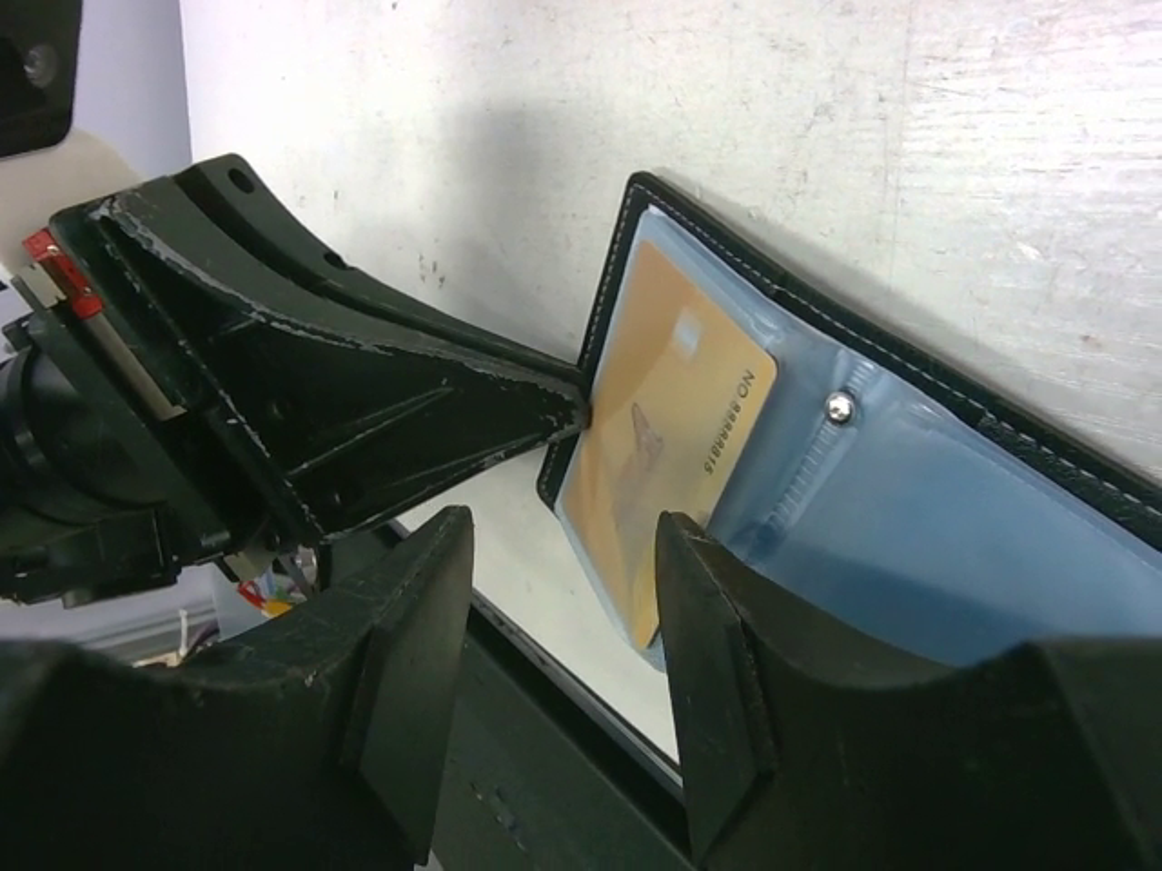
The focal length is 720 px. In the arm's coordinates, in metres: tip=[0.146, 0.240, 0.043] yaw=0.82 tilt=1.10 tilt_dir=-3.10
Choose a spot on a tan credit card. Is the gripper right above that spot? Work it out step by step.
Tan credit card: pixel (683, 385)
Where the gripper would land: (670, 499)
Error right in the image ≈ 0.002 m
Error up in the image ≈ 0.027 m
Image right, in the arm's axes = (cos(yaw), sin(yaw)) = (cos(0.82), sin(0.82)) = (0.682, 0.731)
Image up, in the arm's axes = (-sin(yaw), cos(yaw)) = (-0.731, 0.682)
Move = error right × image right + error up × image up = 0.002 × (0.682, 0.731) + 0.027 × (-0.731, 0.682) = (-0.018, 0.020) m
New position = tip + move = (0.146, 0.240) + (-0.018, 0.020) = (0.128, 0.260) m
Length of the move = √((-0.018)² + 0.020²) = 0.027 m
Lined up (within 0.02 m)? 0.027 ≥ 0.02, so no
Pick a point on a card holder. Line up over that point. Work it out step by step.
Card holder: pixel (957, 530)
Where the gripper would land: (670, 499)
Error right in the image ≈ 0.064 m
Error up in the image ≈ 0.009 m (measured in the arm's xy plane; from this camera angle, the point appears below the landing spot)
Image right, in the arm's axes = (cos(yaw), sin(yaw)) = (cos(0.82), sin(0.82)) = (0.682, 0.731)
Image up, in the arm's axes = (-sin(yaw), cos(yaw)) = (-0.731, 0.682)
Move = error right × image right + error up × image up = 0.064 × (0.682, 0.731) + 0.009 × (-0.731, 0.682) = (0.037, 0.053) m
New position = tip + move = (0.146, 0.240) + (0.037, 0.053) = (0.183, 0.293) m
Length of the move = √(0.037² + 0.053²) = 0.065 m
Lined up to begin with (within 0.02 m)? 0.065 ≥ 0.02, so no
